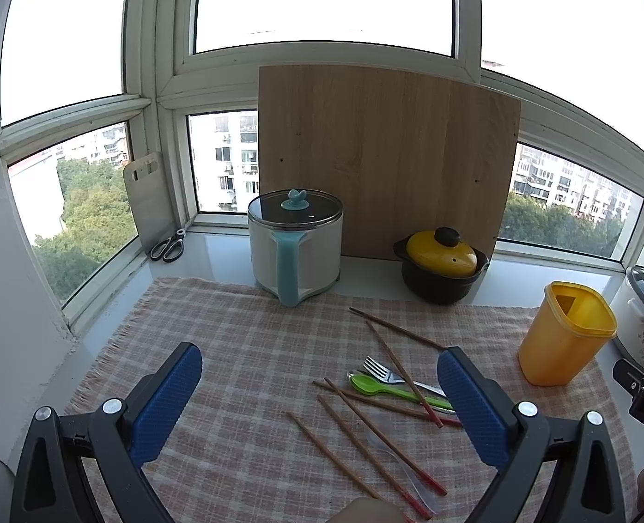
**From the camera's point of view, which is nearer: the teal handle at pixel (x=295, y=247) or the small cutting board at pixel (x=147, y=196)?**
teal handle

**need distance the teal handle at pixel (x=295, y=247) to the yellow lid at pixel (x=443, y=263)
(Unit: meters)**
0.260

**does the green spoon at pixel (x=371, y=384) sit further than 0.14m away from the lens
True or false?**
true

